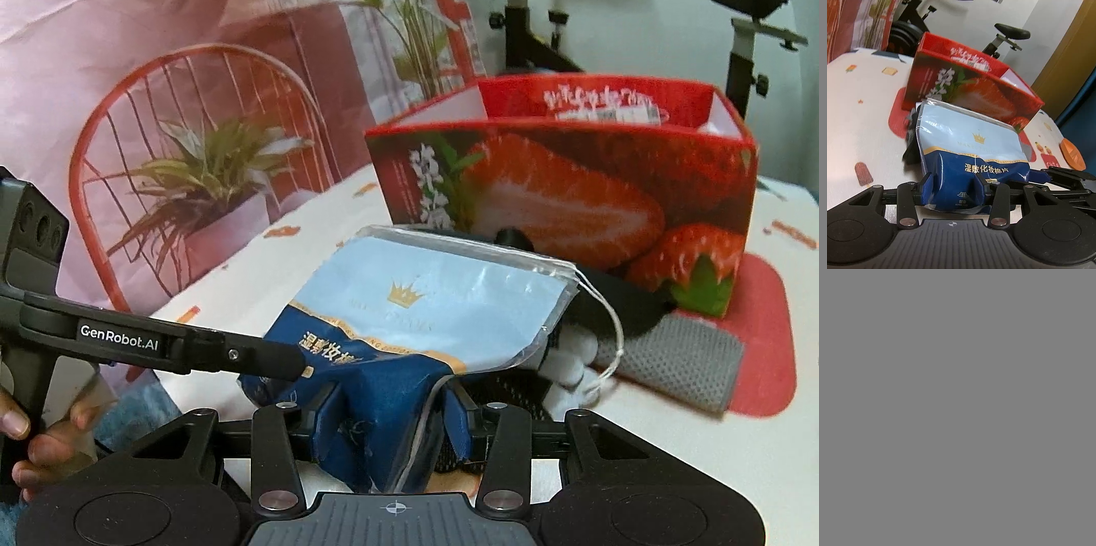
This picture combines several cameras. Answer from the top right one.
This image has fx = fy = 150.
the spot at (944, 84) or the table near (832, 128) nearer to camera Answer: The table near (832, 128)
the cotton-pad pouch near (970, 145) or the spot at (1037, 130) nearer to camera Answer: The cotton-pad pouch near (970, 145)
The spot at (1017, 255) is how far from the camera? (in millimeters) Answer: 39 mm
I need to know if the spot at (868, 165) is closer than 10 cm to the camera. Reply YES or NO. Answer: NO
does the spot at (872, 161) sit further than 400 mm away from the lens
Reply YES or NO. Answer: NO
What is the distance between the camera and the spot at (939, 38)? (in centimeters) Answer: 39.4 cm
